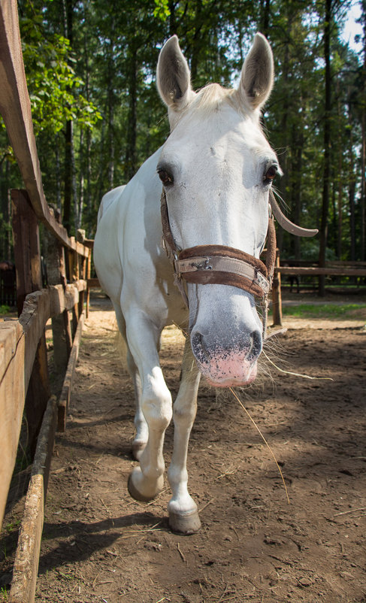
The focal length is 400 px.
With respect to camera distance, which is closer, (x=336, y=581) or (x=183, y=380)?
(x=336, y=581)

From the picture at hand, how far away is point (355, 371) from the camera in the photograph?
4477 millimetres

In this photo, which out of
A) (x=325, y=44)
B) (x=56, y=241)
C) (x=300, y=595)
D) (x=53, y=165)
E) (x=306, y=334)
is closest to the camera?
(x=300, y=595)

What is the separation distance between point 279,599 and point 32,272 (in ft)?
6.92

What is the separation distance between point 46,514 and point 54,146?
1808 cm

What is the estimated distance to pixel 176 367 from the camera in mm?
5043

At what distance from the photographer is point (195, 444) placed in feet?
9.62

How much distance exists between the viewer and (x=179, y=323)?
7.45 ft

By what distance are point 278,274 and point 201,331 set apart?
674 centimetres

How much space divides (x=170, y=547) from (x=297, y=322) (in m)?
6.98

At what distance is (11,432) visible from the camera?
0.94 meters

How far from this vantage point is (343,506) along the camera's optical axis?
213 cm

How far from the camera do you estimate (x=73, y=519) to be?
2088 mm

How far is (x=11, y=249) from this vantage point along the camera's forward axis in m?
33.1

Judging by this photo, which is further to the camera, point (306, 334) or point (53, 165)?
point (53, 165)

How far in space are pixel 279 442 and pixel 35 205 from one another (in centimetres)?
231

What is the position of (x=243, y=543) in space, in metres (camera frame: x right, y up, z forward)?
(0.29, -1.15, 1.89)

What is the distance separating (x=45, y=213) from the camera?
243 cm

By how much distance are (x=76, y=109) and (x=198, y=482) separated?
6.14 meters

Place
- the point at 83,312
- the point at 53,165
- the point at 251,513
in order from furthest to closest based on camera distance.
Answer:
1. the point at 53,165
2. the point at 83,312
3. the point at 251,513

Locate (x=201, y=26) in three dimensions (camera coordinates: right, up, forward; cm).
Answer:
(55, 811, 1170)

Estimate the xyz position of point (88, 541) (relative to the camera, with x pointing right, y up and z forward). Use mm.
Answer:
(-462, -1172, 1933)

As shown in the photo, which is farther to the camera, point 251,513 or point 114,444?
point 114,444
